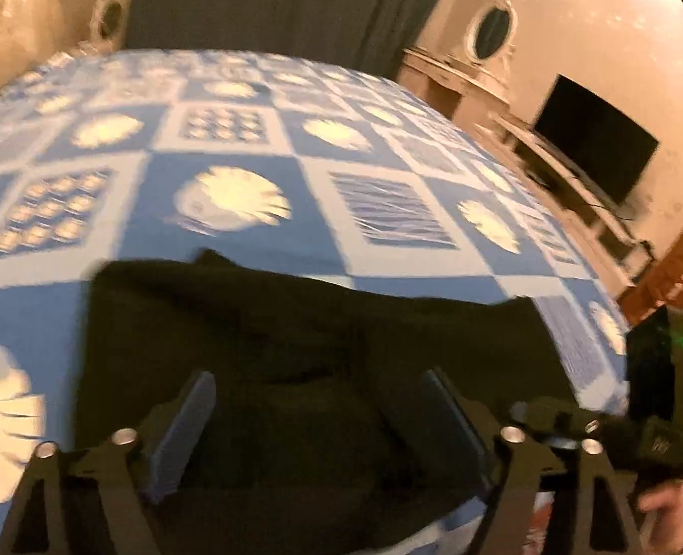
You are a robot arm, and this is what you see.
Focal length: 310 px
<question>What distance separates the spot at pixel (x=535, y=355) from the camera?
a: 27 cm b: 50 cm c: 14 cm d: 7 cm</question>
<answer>a</answer>
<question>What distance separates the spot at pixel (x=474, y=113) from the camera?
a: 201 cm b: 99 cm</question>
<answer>a</answer>
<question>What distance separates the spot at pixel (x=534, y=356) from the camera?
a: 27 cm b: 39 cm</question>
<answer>a</answer>
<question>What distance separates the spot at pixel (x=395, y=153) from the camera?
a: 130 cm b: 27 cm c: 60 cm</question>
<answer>c</answer>
